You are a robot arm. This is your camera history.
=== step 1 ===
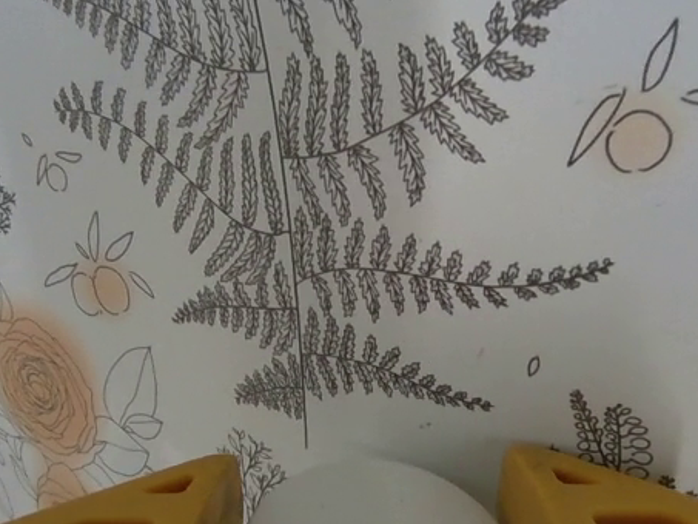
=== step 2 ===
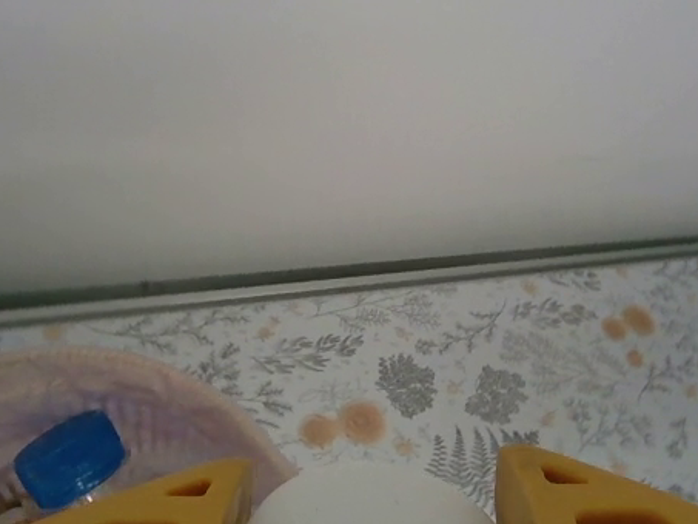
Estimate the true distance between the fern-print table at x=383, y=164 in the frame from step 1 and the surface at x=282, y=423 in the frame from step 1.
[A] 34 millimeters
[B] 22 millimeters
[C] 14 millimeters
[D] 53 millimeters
[D]
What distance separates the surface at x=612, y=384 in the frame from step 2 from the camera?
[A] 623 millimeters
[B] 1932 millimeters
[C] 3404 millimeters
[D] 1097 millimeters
[A]
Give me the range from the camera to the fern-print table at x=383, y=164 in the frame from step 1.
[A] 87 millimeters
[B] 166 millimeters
[A]
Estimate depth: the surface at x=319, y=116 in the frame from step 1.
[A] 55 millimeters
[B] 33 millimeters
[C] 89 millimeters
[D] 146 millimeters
[C]
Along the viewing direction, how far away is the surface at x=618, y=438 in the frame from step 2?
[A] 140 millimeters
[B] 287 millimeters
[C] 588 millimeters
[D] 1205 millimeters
[C]
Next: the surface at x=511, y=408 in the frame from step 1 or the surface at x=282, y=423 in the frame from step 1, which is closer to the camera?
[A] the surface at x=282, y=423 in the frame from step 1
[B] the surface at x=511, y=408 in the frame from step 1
[B]
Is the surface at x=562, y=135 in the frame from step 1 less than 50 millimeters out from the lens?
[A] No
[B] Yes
[A]
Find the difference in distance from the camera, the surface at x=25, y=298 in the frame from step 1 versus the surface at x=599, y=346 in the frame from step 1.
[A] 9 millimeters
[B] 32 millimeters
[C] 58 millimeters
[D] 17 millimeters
[C]
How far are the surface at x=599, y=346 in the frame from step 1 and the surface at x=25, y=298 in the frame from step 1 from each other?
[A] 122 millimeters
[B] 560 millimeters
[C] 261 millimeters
[A]
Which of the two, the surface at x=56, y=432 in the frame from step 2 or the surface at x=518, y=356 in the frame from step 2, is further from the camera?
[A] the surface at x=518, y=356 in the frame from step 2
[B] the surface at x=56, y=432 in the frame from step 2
[A]
